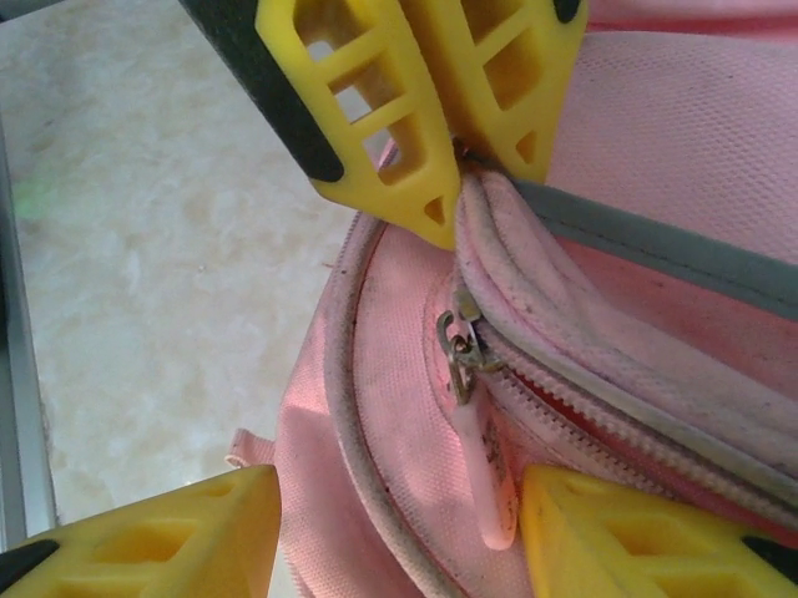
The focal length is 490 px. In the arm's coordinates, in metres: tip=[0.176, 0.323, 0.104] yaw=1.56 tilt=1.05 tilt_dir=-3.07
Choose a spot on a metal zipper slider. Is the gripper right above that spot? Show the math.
Metal zipper slider: pixel (464, 351)
Spot straight below the gripper: (404, 493)
Error right in the picture: about 0.013 m
Error up in the picture: about 0.015 m
Picture right, in the arm's axes = (cos(yaw), sin(yaw)) = (cos(1.56), sin(1.56)) = (0.011, 1.000)
Picture up, in the arm's axes = (-sin(yaw), cos(yaw)) = (-1.000, 0.011)
Move = error right * picture right + error up * picture up = 0.013 * (0.011, 1.000) + 0.015 * (-1.000, 0.011) = (-0.015, 0.013) m
Target = tip + move = (0.176, 0.323) + (-0.015, 0.013) = (0.161, 0.336) m
Length of the move = sqrt((-0.015)^2 + 0.013^2) = 0.01985 m
Lined up (within 0.02 m)? 0.01985 < 0.02, so yes
